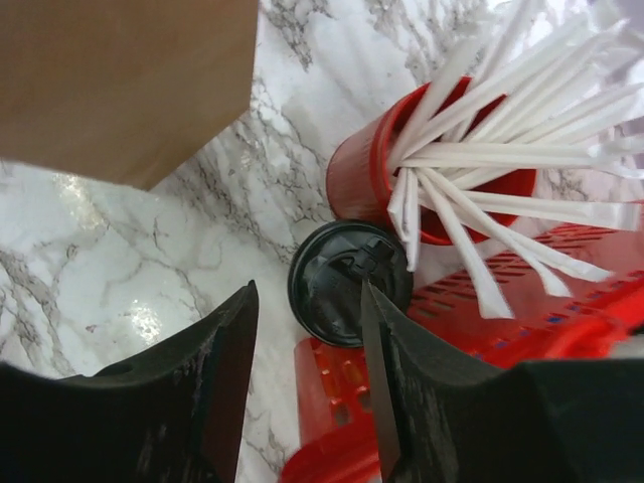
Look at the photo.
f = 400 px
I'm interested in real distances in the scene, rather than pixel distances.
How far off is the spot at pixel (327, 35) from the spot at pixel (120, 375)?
That's roughly 37.4cm.

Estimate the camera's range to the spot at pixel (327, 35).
Around 37.1cm.

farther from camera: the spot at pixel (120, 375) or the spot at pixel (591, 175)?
The spot at pixel (591, 175) is the more distant one.

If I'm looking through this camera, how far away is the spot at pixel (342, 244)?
I'd estimate 26.5cm.

